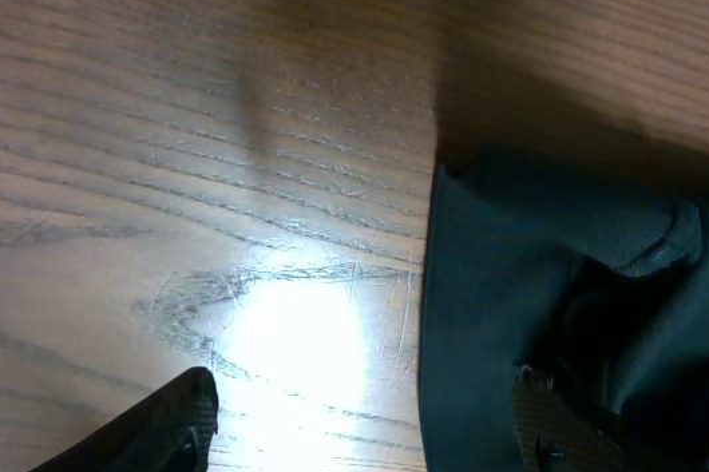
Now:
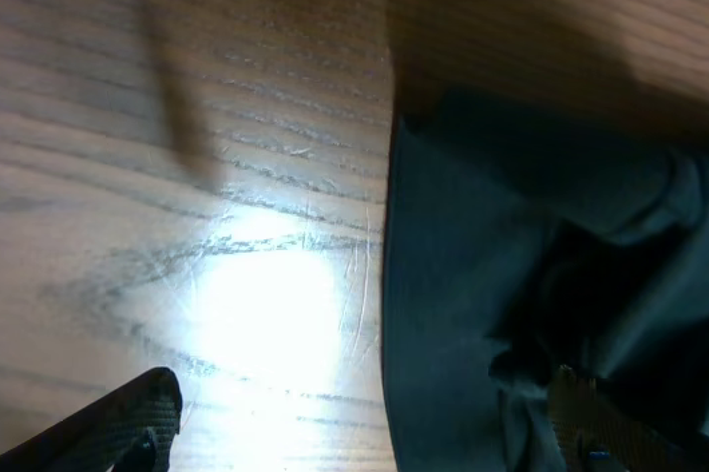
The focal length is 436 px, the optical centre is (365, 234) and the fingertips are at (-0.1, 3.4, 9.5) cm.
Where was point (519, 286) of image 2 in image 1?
[545, 316]
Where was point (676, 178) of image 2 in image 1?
[678, 220]
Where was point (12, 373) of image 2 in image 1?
[102, 376]
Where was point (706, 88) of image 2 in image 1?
out of view
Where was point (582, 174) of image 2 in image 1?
[597, 215]
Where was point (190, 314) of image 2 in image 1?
[252, 332]
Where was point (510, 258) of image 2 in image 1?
[536, 290]
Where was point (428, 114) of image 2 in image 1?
[466, 163]
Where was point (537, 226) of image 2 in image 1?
[560, 262]
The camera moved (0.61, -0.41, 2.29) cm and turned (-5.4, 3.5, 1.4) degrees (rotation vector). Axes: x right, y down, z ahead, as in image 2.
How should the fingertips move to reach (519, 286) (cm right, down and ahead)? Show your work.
Same point in image 1: (545, 316)
Lens distortion: small
Without the rotation = (545, 316) rotated by (5.4, -3.5, -1.4) degrees = (514, 269)
Disparity in y = 269 - 286 = -17 px
Pixels from centre = 269 - 234 = 35 px
Depth = (focal length * move down - pixels from centre * move ahead) / disparity = (436 * (-0.41) - 35 * 2.29) / (-17) = (-178.76 - 80.15) / (-17) = -258.91 / (-17) = 15.2 cm
Right of the camera = (x - centre x) * depth / focal length = (519 - 365) * 15.2 / 436 = 5.4 cm
Down from the camera = (y - centre y) * depth / focal length = (286 - 234) * 15.2 / 436 = 1.8 cm
Offset = (right, down, depth) - fingertips = (5.4, 1.8, 15.2) - (-0.1, 3.4, 9.5) = (5.5, -1.6, 5.7) cm
Would the fingertips close on that exact spot? no
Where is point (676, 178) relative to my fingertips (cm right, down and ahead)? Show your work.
Same point in image 1: (678, 220)
Lens distortion: small
Without the rotation = (678, 220) rotated by (5.4, -3.5, -1.4) degrees = (641, 173)
Disparity in x = 641 - 676 = -35 px
Pixels from centre = 641 - 365 = 276 px
Depth = (focal length * move right - pixels from centre * move ahead) / disparity = (436 * 0.61 - 276 * 2.29) / (-35) = (265.96 - 632.04) / (-35) = -366.08 / (-35) = 10.5 cm
Right of the camera = (x - centre x) * depth / focal length = (676 - 365) * 10.5 / 436 = 7.5 cm
Down from the camera = (y - centre y) * depth / focal length = (178 - 234) * 10.5 / 436 = -1.3 cm
Offset = (right, down, depth) - fingertips = (7.5, -1.3, 10.5) - (-0.1, 3.4, 9.5) = (7.6, -4.7, 1.0) cm
Would the fingertips close on that exact spot? no
